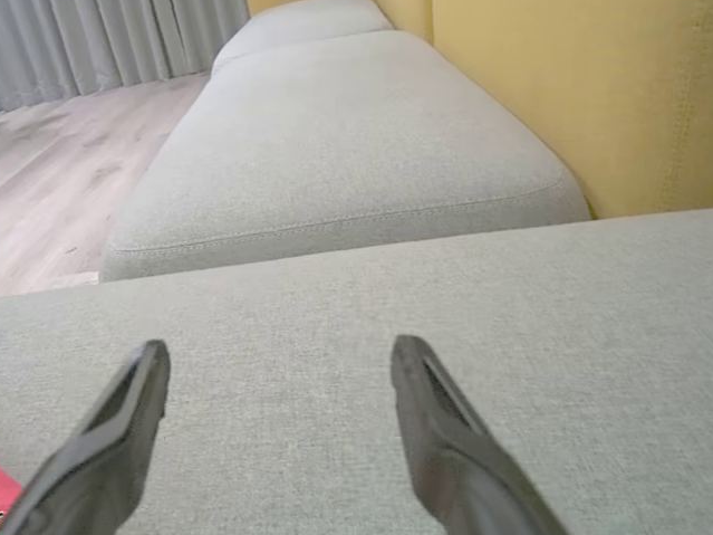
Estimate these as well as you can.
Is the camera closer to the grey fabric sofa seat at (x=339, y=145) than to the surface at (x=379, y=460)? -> No.
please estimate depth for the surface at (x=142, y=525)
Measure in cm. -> 22.5 cm.
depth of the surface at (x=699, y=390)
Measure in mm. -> 273 mm.
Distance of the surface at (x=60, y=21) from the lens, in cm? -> 334.2 cm.
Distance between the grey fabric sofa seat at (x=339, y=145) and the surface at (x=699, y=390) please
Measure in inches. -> 20.1 in.
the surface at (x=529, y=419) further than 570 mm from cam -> No.
